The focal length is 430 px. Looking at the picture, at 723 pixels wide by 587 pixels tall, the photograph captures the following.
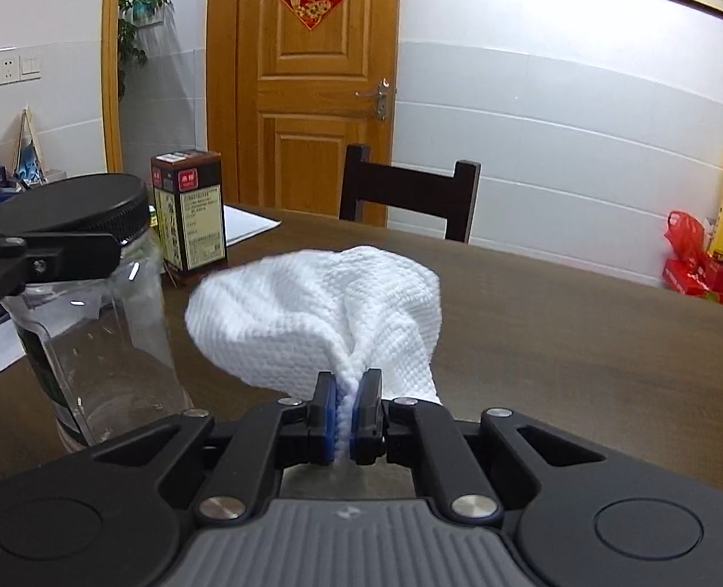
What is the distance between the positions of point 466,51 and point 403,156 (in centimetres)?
59.4

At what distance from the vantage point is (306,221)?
2.375ft

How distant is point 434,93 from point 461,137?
238 mm

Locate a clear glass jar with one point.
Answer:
(104, 346)

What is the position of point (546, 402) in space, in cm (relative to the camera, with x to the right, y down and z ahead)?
(16.3, 9.7, 34.7)

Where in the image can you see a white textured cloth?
(323, 317)

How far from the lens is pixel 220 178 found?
48.4 cm

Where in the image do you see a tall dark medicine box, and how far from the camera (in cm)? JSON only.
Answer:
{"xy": [190, 213], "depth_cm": 47.0}

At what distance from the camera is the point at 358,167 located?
4.059 feet

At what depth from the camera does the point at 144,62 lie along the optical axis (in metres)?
2.292

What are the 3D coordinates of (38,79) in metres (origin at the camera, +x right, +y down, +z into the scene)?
(-1.038, -0.682, 0.959)

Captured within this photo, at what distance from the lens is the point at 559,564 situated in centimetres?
4.5

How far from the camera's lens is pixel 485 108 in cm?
173.3

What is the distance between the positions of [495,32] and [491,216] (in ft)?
2.821

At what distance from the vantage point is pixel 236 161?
218.7cm

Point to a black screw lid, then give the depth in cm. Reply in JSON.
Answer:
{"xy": [69, 210], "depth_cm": 15.5}

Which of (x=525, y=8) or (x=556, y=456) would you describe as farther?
(x=525, y=8)

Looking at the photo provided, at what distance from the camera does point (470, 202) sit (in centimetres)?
112.0

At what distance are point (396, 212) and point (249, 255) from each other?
61.72 inches

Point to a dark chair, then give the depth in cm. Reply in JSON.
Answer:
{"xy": [410, 195], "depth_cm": 119.4}

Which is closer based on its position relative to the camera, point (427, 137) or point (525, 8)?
point (525, 8)

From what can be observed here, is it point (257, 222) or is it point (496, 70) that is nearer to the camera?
point (257, 222)
